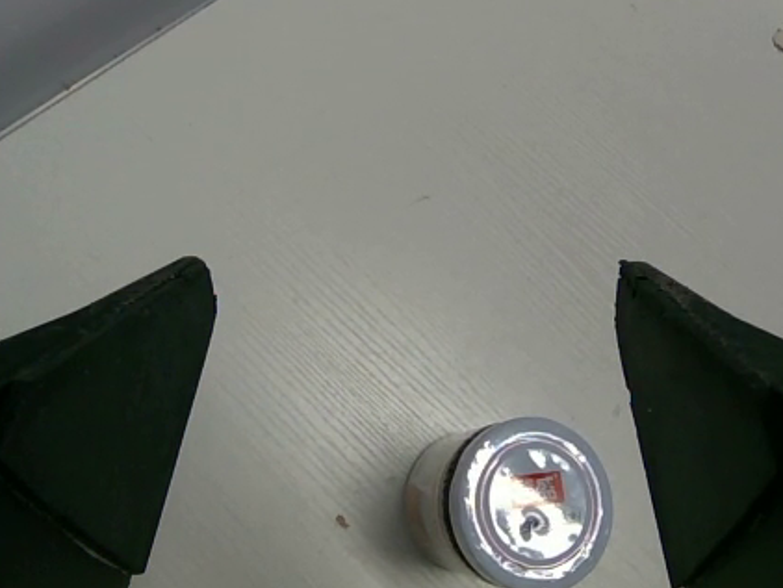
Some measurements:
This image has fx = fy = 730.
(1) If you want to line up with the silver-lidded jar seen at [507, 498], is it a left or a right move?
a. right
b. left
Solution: a
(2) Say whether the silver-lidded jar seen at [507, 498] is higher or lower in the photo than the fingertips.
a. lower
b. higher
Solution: a
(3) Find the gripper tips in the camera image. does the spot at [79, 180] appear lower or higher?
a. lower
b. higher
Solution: b
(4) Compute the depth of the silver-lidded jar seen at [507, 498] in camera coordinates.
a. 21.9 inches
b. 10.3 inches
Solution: b
